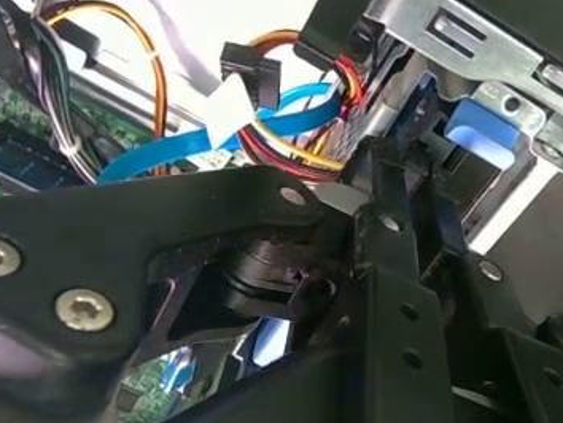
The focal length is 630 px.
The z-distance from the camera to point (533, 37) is 0.11 meters.
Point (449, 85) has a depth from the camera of 0.14 meters.
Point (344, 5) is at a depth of 0.12 meters.
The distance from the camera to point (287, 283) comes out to 0.11 meters.
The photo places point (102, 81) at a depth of 0.32 meters.
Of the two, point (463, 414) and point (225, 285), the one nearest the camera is point (463, 414).
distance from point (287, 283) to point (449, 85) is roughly 0.06 meters
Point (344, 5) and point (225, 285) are 0.06 meters apart.
